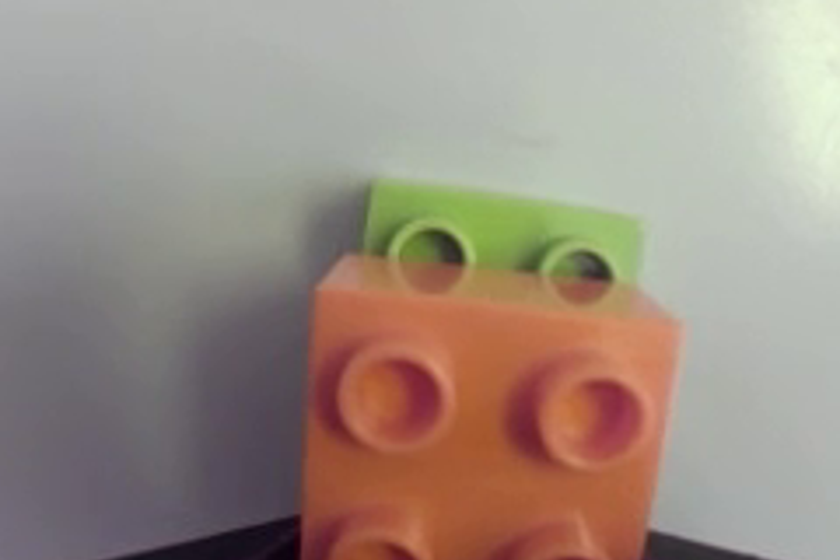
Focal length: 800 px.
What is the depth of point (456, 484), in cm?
7.0
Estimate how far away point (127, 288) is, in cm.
10.5
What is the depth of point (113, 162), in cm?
10.1
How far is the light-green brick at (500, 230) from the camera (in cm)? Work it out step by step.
Real span ≈ 3.2 cm
Endpoints: (365, 216), (643, 245)
Apparent span = √((643 − 365)² + (245 − 216)²) = 280 px
Depth = focal length × real span ÷ apparent span = 800 × 3.2 ÷ 280 = 9.1 cm
